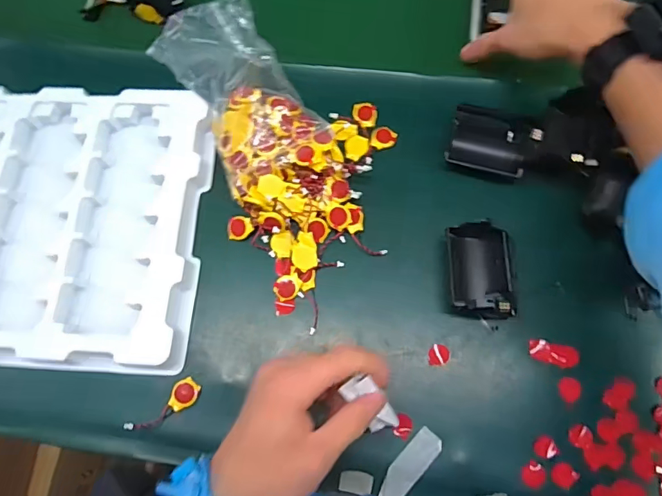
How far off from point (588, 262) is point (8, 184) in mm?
499

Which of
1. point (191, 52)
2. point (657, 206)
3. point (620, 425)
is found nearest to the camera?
point (657, 206)

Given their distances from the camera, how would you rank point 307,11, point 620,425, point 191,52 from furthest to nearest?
point 307,11
point 191,52
point 620,425

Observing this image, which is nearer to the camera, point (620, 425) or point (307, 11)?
point (620, 425)

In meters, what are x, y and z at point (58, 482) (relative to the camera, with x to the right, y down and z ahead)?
(-0.322, 0.277, 0.547)

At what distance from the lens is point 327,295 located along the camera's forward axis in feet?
1.243

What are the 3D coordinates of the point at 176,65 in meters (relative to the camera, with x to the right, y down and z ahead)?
(-0.134, -0.158, 0.401)

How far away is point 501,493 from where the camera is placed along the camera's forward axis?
1.089ft

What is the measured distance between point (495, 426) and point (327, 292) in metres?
0.162

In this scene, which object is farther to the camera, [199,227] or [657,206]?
[199,227]

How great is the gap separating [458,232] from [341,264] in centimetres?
9.8

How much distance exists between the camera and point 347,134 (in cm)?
41.6

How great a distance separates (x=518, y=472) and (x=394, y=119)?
302mm

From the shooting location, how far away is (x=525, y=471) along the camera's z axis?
335mm

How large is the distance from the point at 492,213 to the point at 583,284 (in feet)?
0.301

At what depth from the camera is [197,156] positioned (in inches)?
15.73

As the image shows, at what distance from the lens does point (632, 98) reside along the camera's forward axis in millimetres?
293

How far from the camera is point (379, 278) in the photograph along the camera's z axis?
0.381m

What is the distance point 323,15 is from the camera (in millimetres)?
437

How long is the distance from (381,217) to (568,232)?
153mm

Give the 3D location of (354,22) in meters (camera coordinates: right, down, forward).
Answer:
(0.022, -0.217, 0.444)

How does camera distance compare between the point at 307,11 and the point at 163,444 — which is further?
the point at 307,11

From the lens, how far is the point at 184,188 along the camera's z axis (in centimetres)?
38.9
